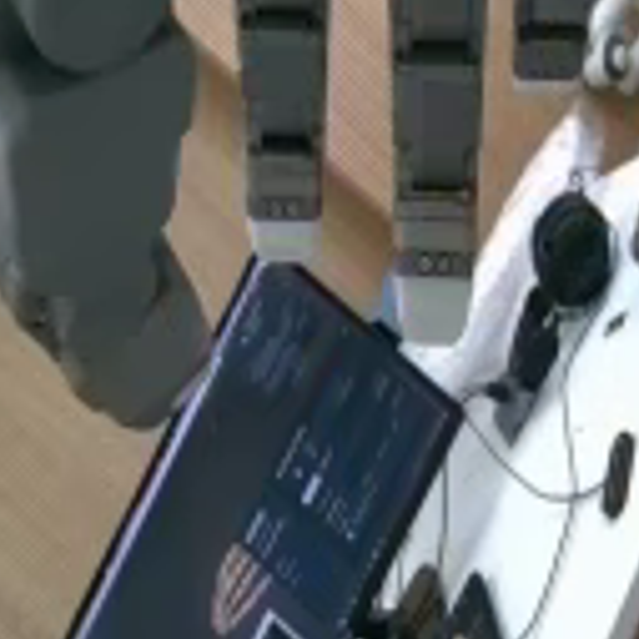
- pixel (72, 405) vs the monitor at (259, 535) closest: monitor at (259, 535)
- pixel (379, 27) depth (m): 2.49
- pixel (611, 208) distance from lens (m): 0.97
- pixel (228, 359) z distance from camera (m): 0.95
- pixel (505, 213) depth (m): 1.06
- estimated 3D distance, the monitor at (259, 535) to pixel (249, 445) (m): 0.09
- pixel (238, 500) range from camera (m): 0.94
- pixel (249, 445) camera distance (m): 0.94
